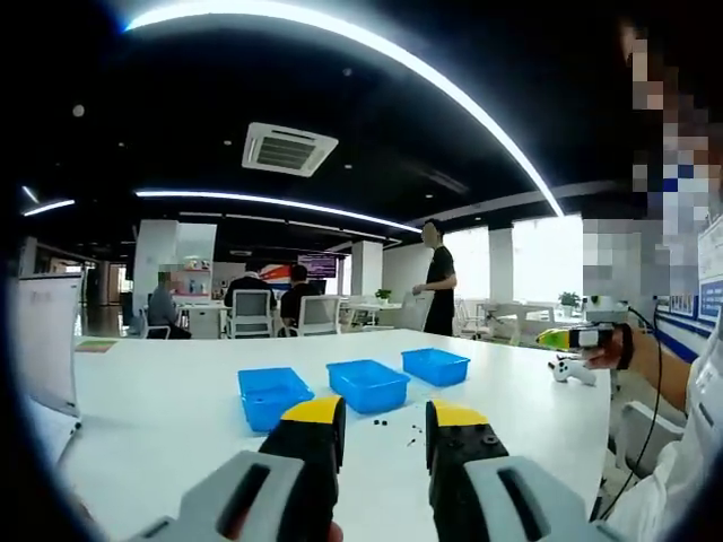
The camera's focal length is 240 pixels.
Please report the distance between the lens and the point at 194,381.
It's 42 centimeters away.
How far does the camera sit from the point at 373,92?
About 156 centimeters from the camera.
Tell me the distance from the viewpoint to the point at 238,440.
It's about 26 centimeters away.
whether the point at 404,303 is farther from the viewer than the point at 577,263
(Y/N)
N
